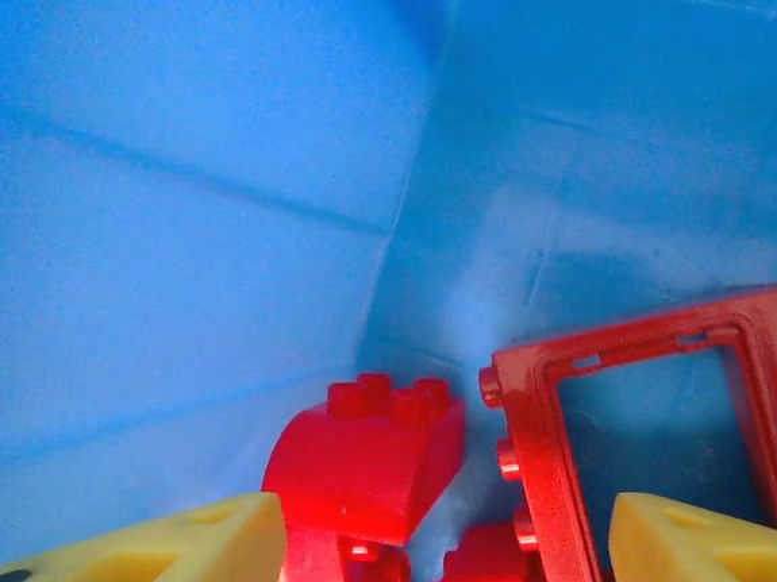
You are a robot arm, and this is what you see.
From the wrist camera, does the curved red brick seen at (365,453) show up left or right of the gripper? left
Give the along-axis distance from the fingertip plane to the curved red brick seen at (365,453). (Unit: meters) 0.022
